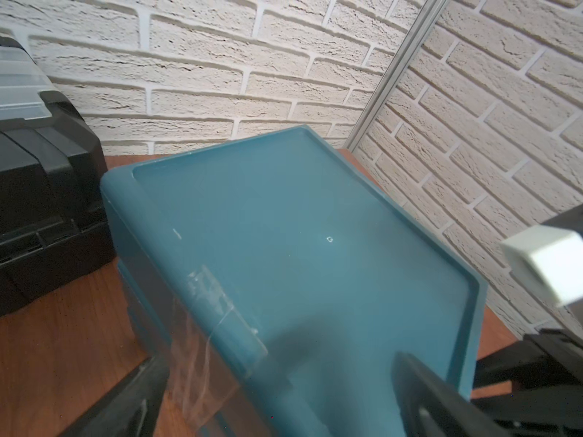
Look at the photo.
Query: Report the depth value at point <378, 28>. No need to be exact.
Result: 57 cm
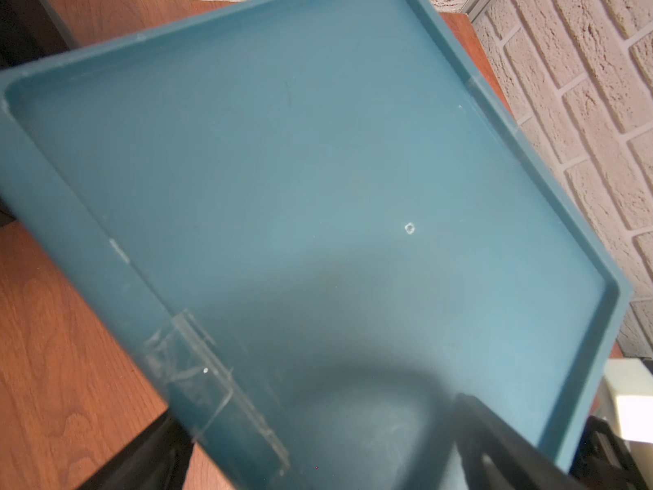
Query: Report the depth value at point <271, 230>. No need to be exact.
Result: 9 cm
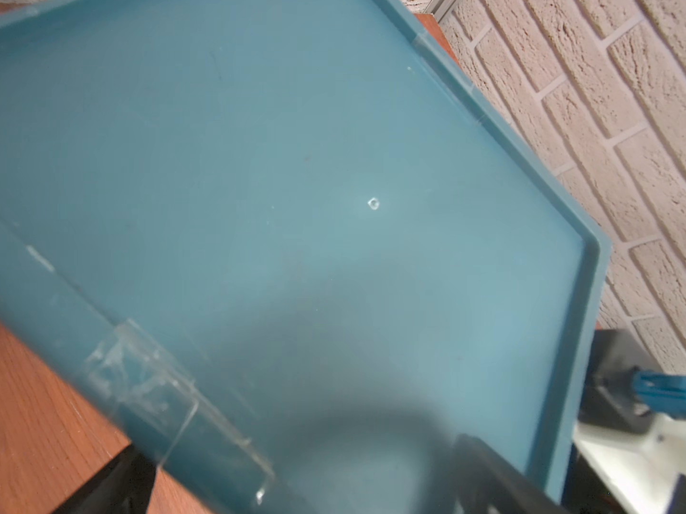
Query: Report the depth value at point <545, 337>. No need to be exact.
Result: 15 cm
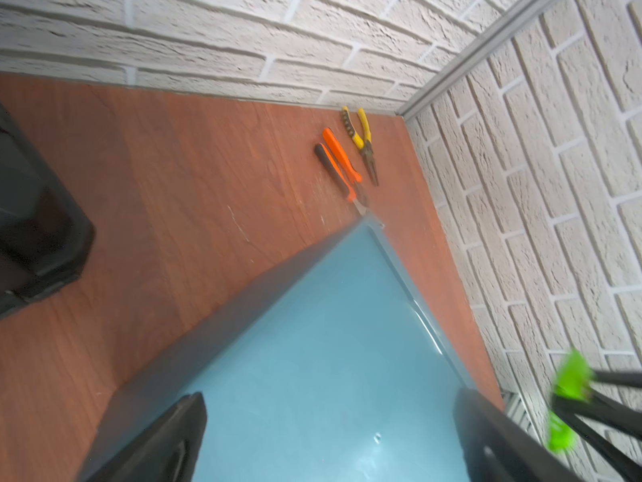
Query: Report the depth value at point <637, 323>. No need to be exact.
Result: 46 cm
